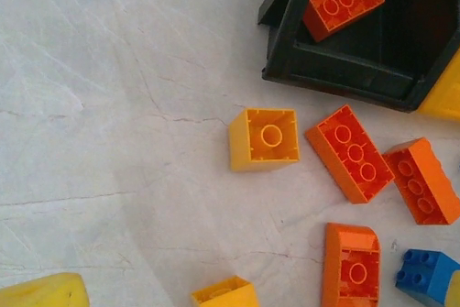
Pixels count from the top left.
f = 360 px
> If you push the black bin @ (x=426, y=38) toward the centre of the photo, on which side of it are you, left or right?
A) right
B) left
A)
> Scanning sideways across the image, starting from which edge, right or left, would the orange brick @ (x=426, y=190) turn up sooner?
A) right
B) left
A)
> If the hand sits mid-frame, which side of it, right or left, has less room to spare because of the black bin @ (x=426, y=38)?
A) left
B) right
B)
